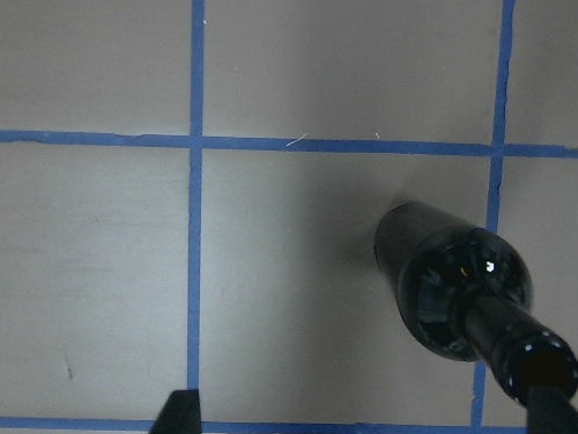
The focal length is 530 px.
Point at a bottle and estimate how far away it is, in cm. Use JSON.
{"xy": [460, 281], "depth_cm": 26.2}
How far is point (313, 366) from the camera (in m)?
0.449
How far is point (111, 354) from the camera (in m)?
0.445
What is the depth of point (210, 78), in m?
0.419
